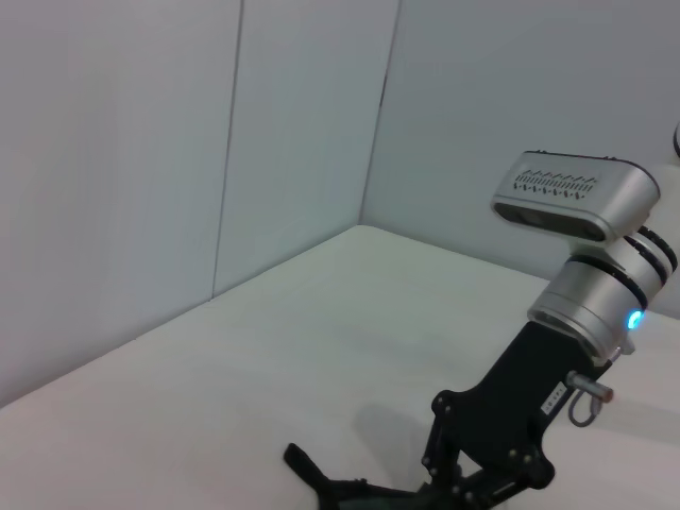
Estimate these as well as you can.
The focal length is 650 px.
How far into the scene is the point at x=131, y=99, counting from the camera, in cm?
49.9
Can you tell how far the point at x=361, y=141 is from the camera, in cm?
92.8
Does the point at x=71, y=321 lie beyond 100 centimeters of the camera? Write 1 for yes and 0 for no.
0
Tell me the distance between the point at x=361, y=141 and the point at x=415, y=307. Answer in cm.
28.7
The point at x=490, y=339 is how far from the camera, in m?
0.716
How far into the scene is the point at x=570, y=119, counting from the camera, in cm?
84.7
